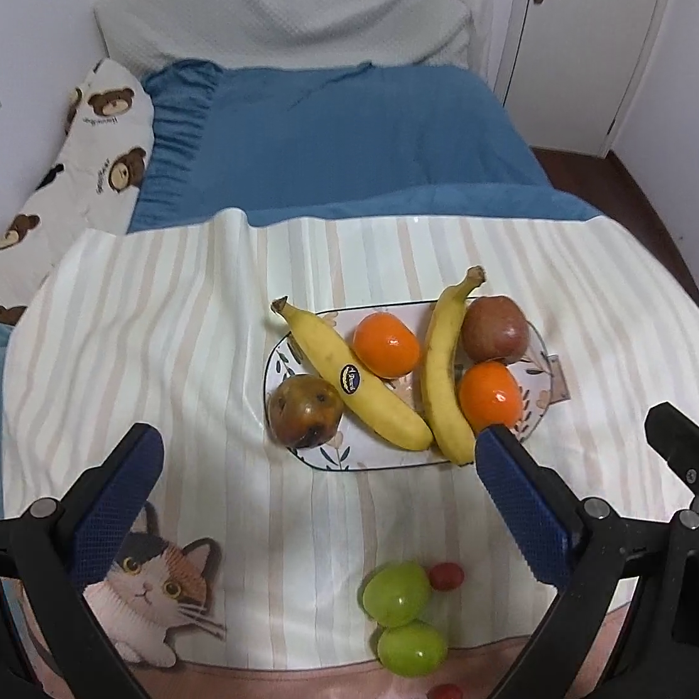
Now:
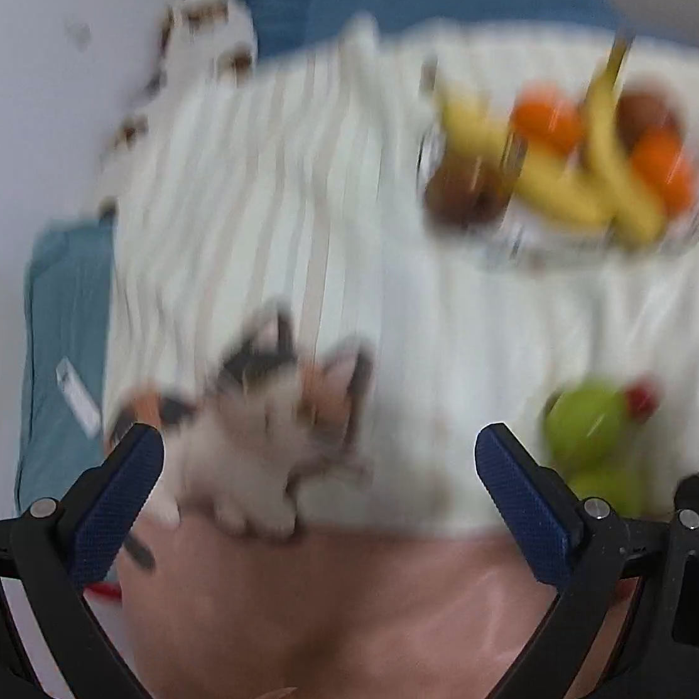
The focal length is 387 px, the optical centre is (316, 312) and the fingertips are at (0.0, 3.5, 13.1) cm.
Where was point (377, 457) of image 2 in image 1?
[228, 622]
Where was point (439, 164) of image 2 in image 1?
[279, 389]
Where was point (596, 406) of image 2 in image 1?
[406, 584]
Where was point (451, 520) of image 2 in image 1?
[287, 666]
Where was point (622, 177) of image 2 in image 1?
[447, 403]
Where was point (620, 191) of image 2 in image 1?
[441, 418]
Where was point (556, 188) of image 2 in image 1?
[383, 413]
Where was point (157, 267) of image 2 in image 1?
[45, 441]
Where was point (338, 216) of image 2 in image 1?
[191, 433]
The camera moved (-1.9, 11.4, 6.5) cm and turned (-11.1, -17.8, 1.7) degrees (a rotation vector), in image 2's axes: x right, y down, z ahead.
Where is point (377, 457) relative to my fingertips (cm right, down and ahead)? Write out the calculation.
Same point in image 1: (228, 622)
Lens distortion: too large to triangulate
Depth by eye ≈ 21.8 cm
Right of the camera ≈ 3.6 cm
Down from the camera ≈ 8.7 cm
Offset = (right, down, depth) − fingertips = (3.6, 8.7, 21.8) − (0.0, 3.5, 13.1) = (3.6, 5.2, 8.7) cm
Is that point where the fingertips would close? no
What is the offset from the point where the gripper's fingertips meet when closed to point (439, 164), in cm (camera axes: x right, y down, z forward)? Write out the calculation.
Same point in image 1: (279, 389)
Lens distortion: too large to triangulate
Depth by eye ≈ 25.1 cm
Right of the camera ≈ 8.8 cm
Down from the camera ≈ -10.5 cm
Offset = (right, down, depth) − fingertips = (8.8, -10.5, 25.1) − (0.0, 3.5, 13.1) = (8.8, -14.0, 12.0) cm
Is that point where the fingertips would close? no
